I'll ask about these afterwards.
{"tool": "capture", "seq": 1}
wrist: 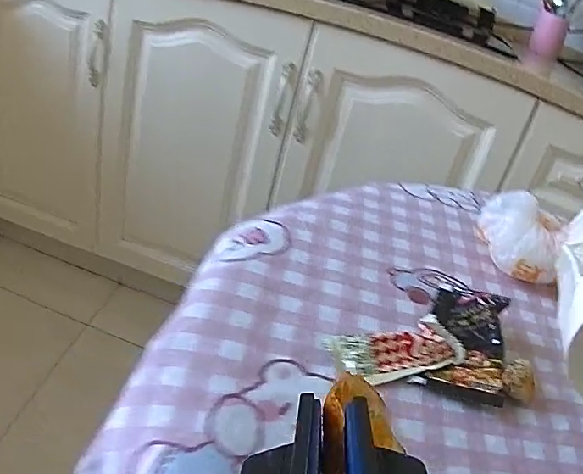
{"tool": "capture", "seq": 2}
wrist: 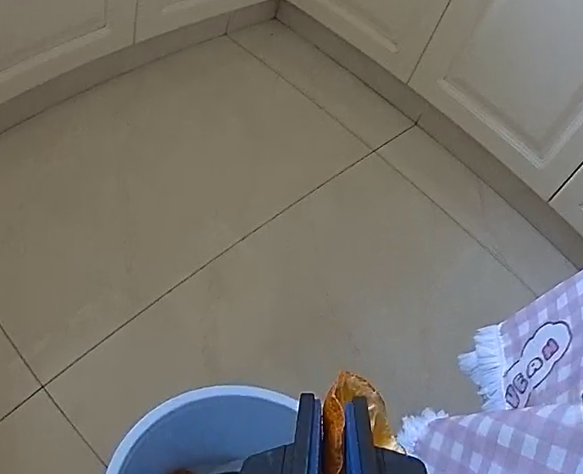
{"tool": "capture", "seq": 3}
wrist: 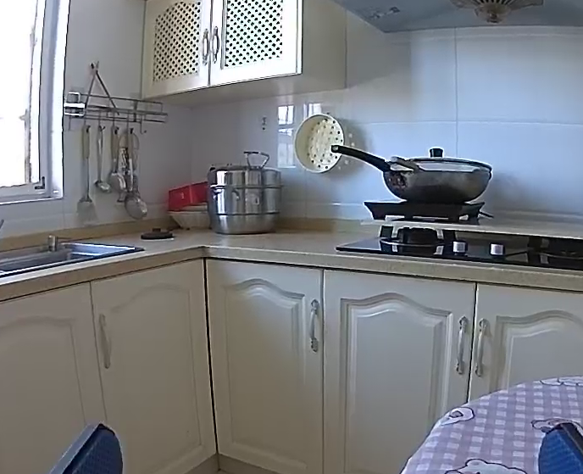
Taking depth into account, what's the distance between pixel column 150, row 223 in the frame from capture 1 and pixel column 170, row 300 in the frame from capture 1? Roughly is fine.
~0.22 m.
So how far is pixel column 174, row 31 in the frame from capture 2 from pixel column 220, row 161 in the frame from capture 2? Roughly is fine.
~0.35 m.
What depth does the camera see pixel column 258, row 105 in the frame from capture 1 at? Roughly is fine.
~0.96 m.
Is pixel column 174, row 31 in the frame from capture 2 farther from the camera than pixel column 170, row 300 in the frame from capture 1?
No.
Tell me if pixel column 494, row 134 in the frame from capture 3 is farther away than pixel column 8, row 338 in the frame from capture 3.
Yes.
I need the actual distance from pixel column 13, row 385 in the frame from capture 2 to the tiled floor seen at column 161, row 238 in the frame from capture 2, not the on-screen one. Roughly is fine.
~0.34 m.
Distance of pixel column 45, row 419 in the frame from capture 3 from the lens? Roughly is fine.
~1.09 m.
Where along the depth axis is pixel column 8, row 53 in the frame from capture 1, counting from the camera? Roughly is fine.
~1.04 m.
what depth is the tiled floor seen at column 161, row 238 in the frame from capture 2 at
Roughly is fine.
~0.85 m.
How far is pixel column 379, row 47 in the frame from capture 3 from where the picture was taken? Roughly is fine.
~1.83 m.
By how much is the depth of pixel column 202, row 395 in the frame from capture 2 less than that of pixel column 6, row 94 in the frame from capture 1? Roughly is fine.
0.64 m.
